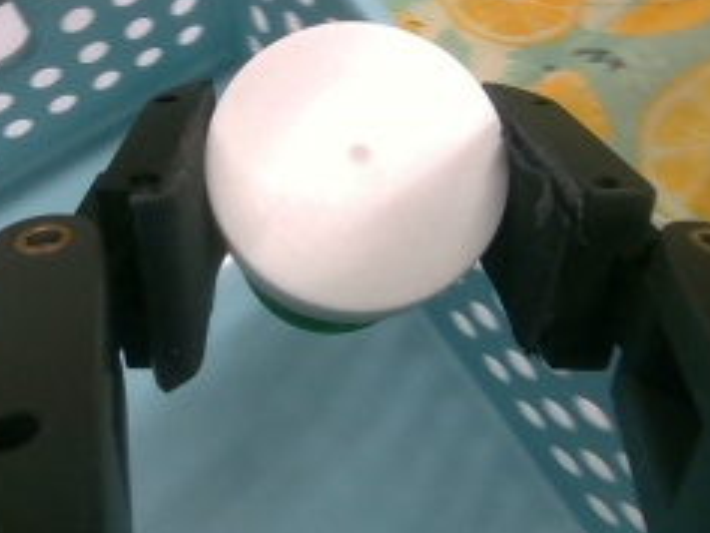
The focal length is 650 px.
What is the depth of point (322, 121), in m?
0.08
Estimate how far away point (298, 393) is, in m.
0.19
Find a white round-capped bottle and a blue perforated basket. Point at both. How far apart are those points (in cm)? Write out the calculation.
White round-capped bottle: pixel (355, 190), depth ~ 8.0 cm
Blue perforated basket: pixel (118, 4), depth ~ 17.2 cm
Gap across the image ~ 7.5 cm
Depth gap = 17.2 - 8.0 = 9.2 cm
Straight-line distance = sqrt(gap across the image**2 + depth gap**2) = sqrt(7.5**2 + 9.2**2) = 11.9 cm
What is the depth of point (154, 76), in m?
0.21
